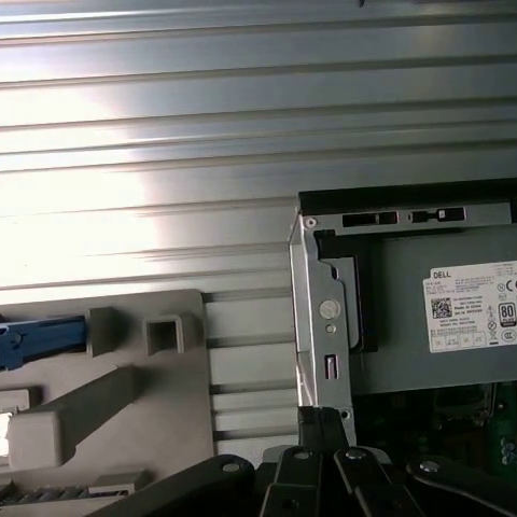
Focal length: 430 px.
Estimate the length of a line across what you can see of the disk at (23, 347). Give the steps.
Actual size ≈ 2.5 cm
Edges: (17, 322), (28, 362)
Size in the image = √((28 − 17)² + (362 − 322)²) = 41 px
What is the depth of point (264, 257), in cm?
37.3
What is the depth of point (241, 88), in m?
0.381
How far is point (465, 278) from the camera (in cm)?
21.7
